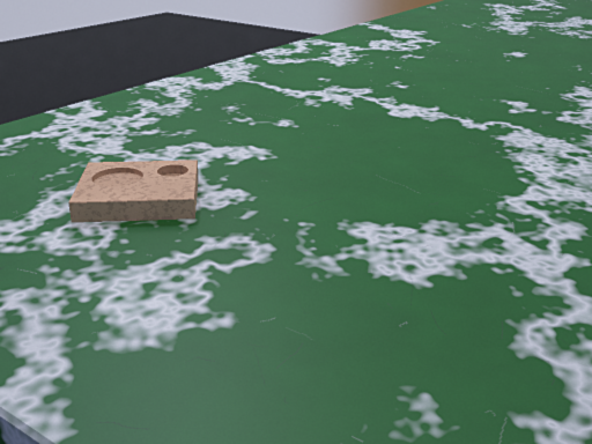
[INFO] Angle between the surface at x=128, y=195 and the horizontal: 2 degrees
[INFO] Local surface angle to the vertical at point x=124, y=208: 0 degrees
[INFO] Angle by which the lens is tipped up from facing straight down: 63 degrees
